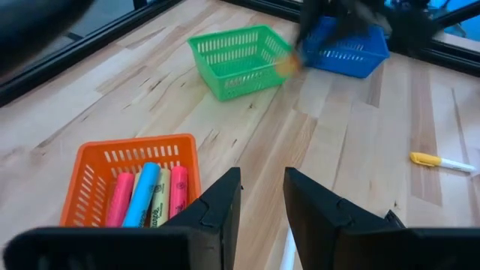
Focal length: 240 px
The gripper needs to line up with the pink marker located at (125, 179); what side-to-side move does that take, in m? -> Left 0.135m.
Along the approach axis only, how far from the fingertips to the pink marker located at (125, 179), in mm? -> Roughly 131mm.
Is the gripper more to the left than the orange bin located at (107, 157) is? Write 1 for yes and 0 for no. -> 0
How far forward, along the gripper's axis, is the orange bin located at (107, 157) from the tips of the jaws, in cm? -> Roughly 13.3cm.
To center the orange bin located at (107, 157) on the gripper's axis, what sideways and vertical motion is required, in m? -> Left 0.151m; down 0.051m.
